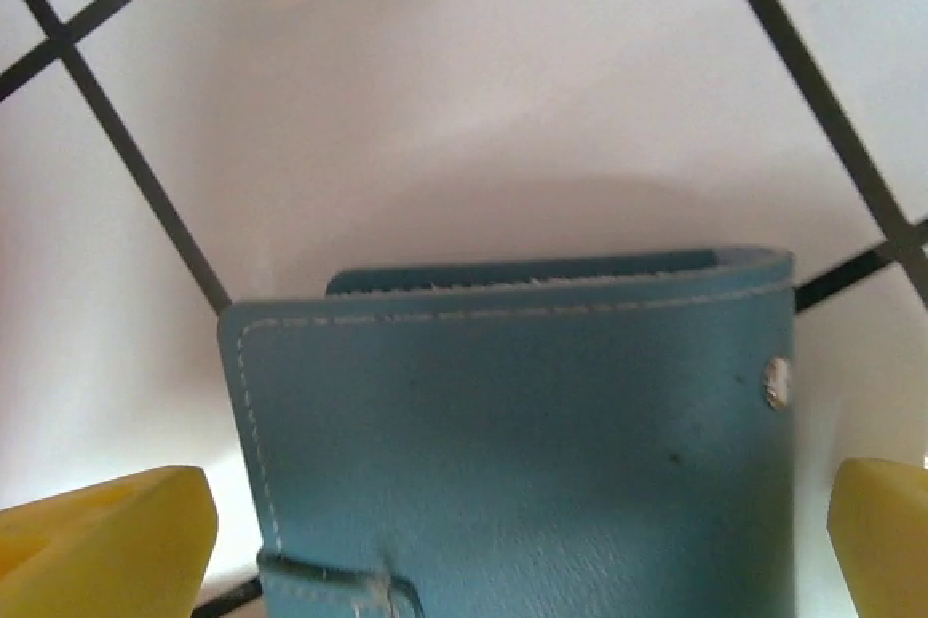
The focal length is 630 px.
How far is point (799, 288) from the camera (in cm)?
9.6
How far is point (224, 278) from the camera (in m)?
0.109
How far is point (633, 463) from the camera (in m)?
0.081
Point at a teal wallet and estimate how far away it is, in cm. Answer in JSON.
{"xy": [523, 433], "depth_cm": 8.3}
